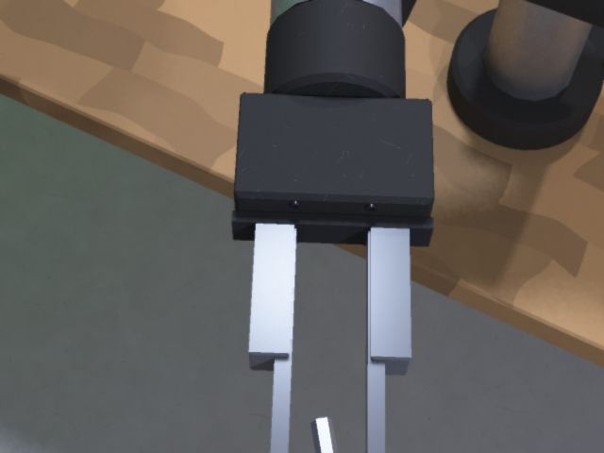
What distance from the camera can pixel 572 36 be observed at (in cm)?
77.8

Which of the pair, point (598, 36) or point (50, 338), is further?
point (50, 338)

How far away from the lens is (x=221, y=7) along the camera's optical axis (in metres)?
0.919

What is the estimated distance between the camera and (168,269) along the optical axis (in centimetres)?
149.8

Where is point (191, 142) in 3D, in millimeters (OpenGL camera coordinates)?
(-83, 63, -862)

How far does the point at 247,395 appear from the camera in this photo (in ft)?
4.670

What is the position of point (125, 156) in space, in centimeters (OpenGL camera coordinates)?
(-23.9, 9.6, -157.3)

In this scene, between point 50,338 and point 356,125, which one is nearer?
point 356,125

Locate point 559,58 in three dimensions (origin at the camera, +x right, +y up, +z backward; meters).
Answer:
(0.178, 0.116, -0.799)

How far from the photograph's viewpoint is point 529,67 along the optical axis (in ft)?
2.653

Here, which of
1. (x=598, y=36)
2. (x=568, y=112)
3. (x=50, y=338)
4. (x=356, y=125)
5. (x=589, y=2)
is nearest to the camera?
(x=356, y=125)

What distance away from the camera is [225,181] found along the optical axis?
85.3 centimetres

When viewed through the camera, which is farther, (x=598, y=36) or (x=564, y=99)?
(x=598, y=36)

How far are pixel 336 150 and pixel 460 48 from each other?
36.7 cm

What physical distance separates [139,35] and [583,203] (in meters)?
0.363

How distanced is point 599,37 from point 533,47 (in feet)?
0.442

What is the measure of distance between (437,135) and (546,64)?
0.105m

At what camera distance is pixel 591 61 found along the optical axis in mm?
860

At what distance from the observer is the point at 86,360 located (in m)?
1.439

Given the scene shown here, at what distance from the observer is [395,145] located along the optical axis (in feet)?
1.726

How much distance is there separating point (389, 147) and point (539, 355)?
3.234 ft

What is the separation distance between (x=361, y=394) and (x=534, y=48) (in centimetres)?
72.3

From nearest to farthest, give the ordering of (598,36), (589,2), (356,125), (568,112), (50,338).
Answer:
(356,125), (589,2), (568,112), (598,36), (50,338)
